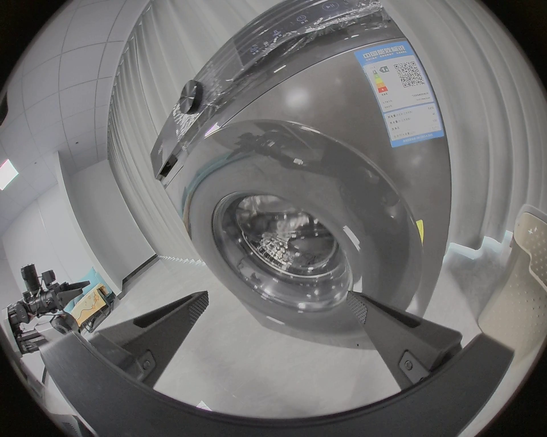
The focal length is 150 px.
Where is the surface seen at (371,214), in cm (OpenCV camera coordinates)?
(12.9, -0.5, 17.3)

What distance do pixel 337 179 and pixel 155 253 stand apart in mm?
4256

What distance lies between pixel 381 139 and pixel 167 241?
2.60 meters

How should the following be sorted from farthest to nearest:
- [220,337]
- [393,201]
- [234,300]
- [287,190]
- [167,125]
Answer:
[234,300] > [220,337] > [167,125] > [287,190] > [393,201]

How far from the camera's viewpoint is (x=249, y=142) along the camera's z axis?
197 millimetres

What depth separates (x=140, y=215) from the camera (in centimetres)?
227.2

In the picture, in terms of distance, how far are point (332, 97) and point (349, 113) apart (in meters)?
0.03

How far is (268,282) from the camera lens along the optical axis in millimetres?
404

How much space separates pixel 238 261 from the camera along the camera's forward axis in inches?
15.67

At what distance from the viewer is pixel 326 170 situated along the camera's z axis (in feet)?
0.57

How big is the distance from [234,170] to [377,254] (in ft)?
0.87

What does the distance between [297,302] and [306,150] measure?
360 mm

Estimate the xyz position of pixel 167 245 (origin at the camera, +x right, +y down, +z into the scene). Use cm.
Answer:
(-170.5, 43.6, 206.4)

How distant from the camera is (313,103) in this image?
136 millimetres

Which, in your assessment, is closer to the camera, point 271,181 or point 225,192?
point 271,181

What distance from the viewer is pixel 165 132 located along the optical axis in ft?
0.88

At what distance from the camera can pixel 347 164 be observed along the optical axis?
15.7 centimetres

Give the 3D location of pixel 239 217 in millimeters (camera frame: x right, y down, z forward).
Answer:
(-81, -2, 348)

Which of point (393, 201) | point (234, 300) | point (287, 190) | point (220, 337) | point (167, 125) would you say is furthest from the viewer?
point (234, 300)

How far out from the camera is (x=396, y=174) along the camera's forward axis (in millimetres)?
132

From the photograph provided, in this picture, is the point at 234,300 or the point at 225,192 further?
the point at 234,300

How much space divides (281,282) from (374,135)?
401 mm

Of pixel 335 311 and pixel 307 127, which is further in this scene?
pixel 335 311
